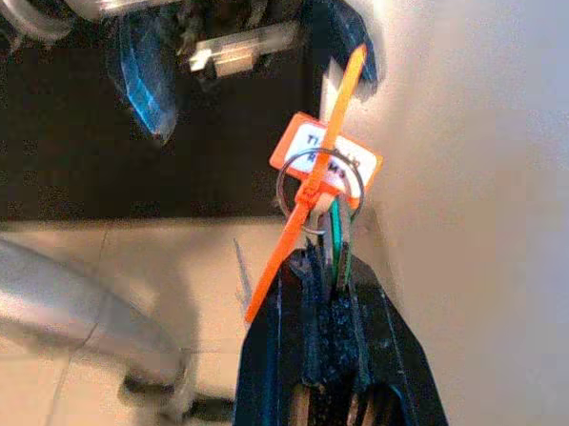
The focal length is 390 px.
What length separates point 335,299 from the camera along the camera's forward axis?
8.2cm

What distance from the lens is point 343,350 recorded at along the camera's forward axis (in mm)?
72

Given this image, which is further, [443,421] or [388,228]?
[388,228]

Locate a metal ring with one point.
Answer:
[318,186]

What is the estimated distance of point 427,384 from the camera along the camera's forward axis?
6.9 centimetres

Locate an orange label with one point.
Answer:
(357, 162)

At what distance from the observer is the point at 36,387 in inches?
32.49

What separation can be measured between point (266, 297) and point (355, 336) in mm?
20

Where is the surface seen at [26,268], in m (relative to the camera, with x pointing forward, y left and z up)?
(0.373, 0.251, -0.054)

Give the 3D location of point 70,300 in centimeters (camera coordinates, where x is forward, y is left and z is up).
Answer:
(39.5, 22.1, -9.0)

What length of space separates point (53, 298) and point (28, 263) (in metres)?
0.04

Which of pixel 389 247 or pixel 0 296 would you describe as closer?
pixel 0 296

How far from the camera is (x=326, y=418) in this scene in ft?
0.24

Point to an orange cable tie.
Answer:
[302,211]

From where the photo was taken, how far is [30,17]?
0.665 feet

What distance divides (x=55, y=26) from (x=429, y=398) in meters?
0.24

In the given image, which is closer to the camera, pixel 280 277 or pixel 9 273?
pixel 280 277

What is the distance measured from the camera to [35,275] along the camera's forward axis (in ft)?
1.24

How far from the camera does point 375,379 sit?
0.219ft

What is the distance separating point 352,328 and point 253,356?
20mm
